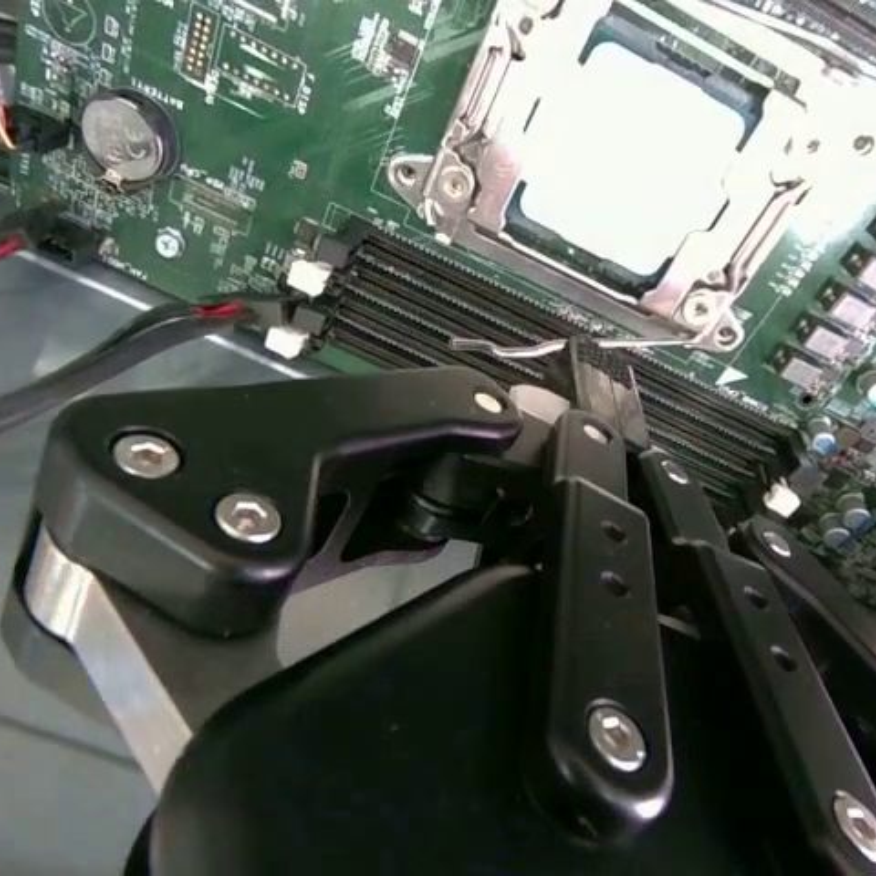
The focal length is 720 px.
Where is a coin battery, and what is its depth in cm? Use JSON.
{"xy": [117, 134], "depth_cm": 17.6}
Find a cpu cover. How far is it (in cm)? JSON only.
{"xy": [468, 135], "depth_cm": 16.9}
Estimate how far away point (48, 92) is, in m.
0.178
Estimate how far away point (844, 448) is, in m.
0.212
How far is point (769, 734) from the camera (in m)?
0.073
